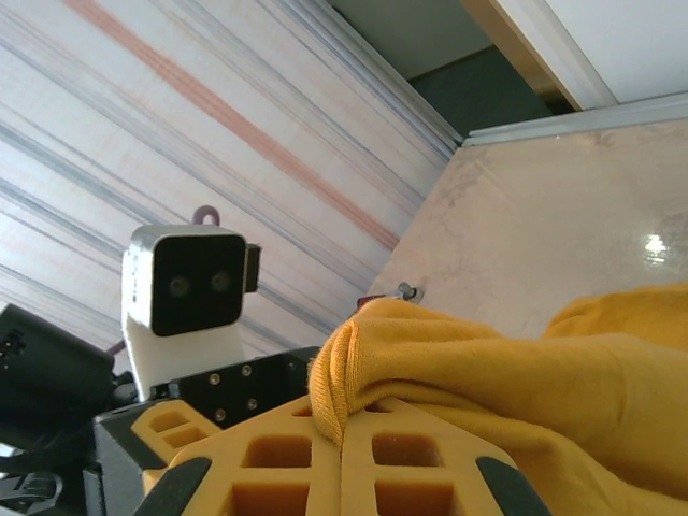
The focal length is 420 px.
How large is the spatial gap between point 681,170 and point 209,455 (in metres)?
0.56

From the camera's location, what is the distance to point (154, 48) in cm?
68.6

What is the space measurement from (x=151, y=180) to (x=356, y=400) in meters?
0.73

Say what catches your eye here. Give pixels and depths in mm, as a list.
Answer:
- t-shirt [539,367]: 97 mm

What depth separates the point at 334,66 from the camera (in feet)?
2.62

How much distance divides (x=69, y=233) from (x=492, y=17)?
752 mm

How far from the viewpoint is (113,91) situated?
0.67m

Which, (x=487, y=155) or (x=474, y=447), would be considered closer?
(x=474, y=447)

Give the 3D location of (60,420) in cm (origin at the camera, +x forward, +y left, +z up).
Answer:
(19.9, 13.3, -7.9)

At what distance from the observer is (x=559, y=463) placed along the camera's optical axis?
0.296ft

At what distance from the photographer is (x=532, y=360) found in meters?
0.10

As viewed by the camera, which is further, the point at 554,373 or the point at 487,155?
the point at 487,155

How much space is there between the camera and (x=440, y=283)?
26.21 inches

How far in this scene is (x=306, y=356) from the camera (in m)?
0.20

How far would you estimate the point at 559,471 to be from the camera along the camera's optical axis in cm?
9.0

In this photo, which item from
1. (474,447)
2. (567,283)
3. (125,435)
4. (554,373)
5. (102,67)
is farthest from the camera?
(102,67)

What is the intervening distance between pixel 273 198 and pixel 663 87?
0.63 meters

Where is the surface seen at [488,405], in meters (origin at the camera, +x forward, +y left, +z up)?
(0.094, -0.033, -0.034)
